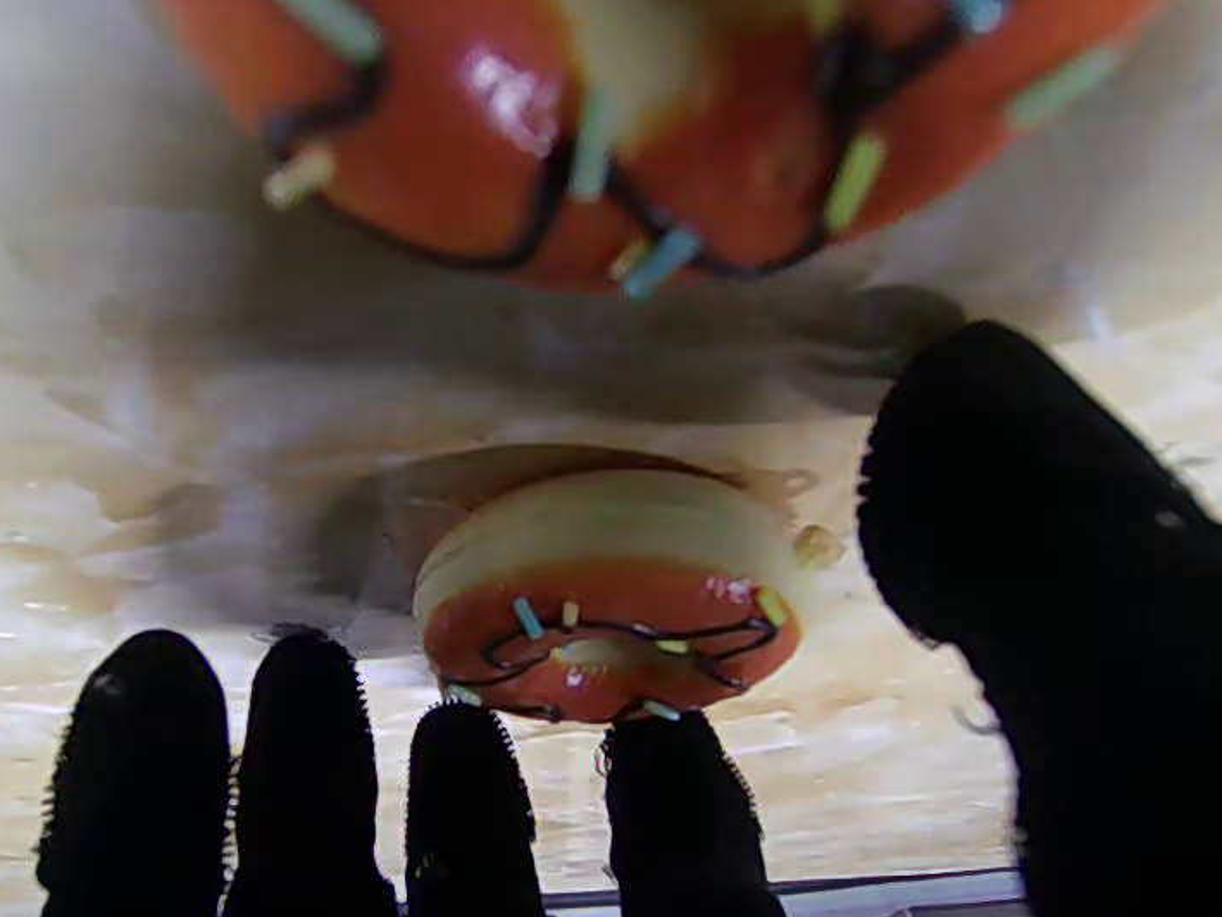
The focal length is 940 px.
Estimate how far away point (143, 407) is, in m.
0.093
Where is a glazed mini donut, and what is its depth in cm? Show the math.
Position in the image: (598, 605)
Edge pixels: (415, 612), (792, 581)
Apparent span = √((792 − 415)² + (612 − 581)²) = 378 px
True span ≈ 4.4 cm
Distance from the camera = focal length × true span / apparent span = 940 × 4.4 / 378 = 10.9 cm
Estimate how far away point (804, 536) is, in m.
0.125
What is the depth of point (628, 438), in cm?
10.1
